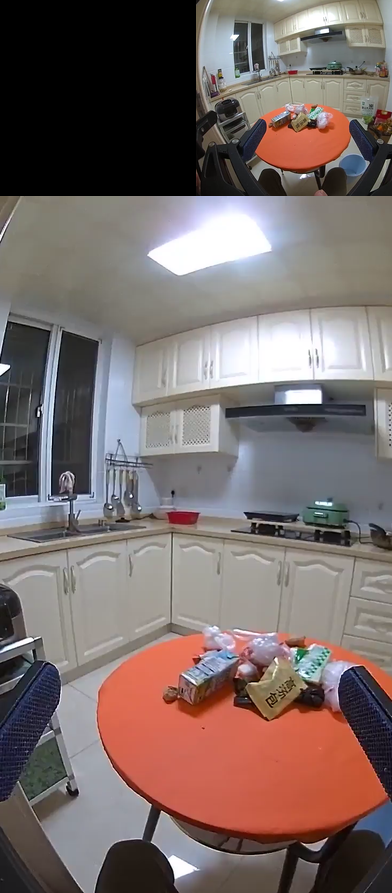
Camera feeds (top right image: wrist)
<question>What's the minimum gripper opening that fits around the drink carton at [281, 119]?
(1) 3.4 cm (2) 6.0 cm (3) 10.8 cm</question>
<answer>(2)</answer>
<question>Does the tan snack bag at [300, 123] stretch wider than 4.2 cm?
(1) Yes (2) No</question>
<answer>(1)</answer>
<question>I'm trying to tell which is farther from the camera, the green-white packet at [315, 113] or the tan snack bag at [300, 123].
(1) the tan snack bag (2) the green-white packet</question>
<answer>(2)</answer>
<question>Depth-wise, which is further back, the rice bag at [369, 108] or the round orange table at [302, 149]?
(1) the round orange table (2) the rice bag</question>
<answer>(2)</answer>
